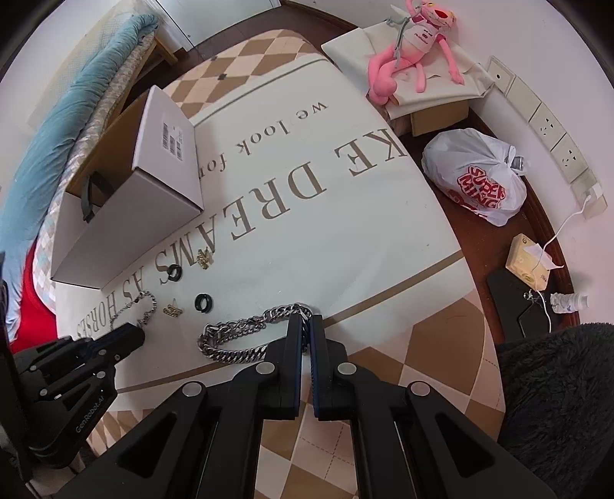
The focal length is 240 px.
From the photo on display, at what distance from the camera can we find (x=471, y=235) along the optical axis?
51.2 centimetres

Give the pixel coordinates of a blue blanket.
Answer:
[57,146]

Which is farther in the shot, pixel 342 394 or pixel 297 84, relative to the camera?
pixel 297 84

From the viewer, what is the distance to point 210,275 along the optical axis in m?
0.158

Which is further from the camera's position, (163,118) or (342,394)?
(163,118)

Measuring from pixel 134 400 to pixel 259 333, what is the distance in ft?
0.554

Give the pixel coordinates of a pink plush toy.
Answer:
(415,42)

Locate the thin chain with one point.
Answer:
(146, 303)

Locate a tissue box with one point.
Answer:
(525, 261)

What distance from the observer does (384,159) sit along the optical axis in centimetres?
14.3

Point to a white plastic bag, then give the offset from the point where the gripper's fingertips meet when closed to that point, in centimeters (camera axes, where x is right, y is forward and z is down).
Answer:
(476, 180), offset (35.5, 24.9, -20.4)

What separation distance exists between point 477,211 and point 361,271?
0.513 metres

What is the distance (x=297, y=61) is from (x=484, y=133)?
64.4cm

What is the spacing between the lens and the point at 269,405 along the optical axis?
64mm

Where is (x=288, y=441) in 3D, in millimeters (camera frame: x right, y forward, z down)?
(-11, 121, 117)

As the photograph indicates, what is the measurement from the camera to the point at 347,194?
5.67 inches

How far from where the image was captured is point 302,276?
0.141 m

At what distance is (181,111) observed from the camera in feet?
0.587

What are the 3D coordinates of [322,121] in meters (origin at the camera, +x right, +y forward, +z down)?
(0.014, 0.162, -0.109)

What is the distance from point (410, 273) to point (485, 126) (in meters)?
0.723

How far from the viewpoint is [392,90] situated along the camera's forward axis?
1.199 feet

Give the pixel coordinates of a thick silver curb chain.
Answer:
[238,333]

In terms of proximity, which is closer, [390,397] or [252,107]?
[390,397]
